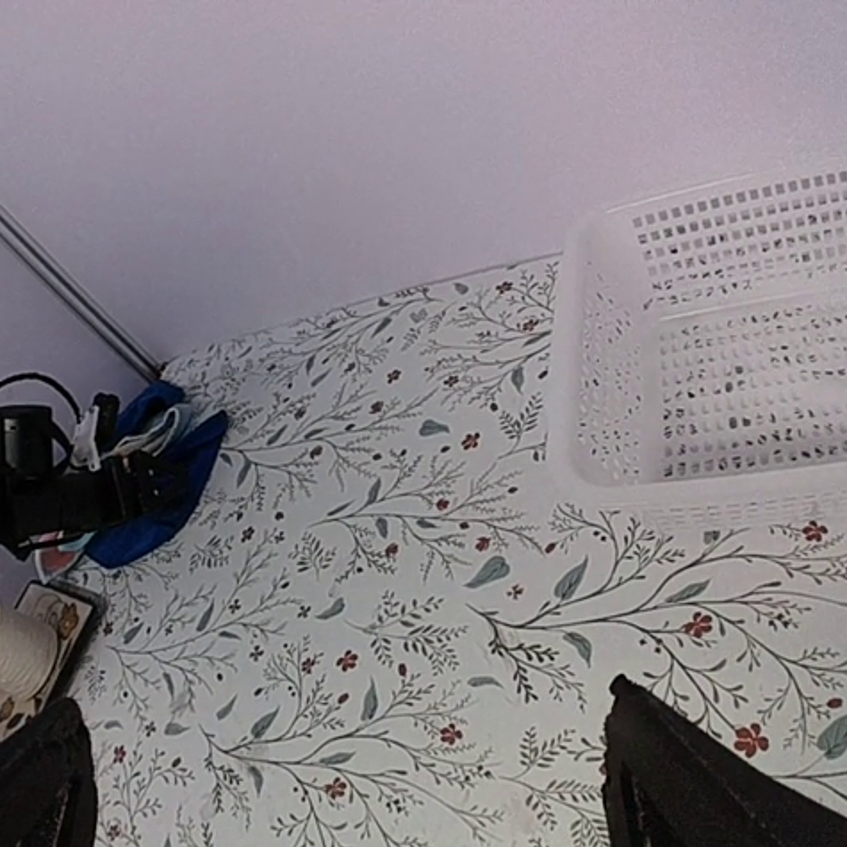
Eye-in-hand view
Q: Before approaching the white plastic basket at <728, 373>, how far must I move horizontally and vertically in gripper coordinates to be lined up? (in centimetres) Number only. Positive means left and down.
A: (-27.9, 4.0)
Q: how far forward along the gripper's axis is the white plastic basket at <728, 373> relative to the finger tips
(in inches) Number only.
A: 11.6
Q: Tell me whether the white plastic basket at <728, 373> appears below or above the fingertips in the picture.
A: above
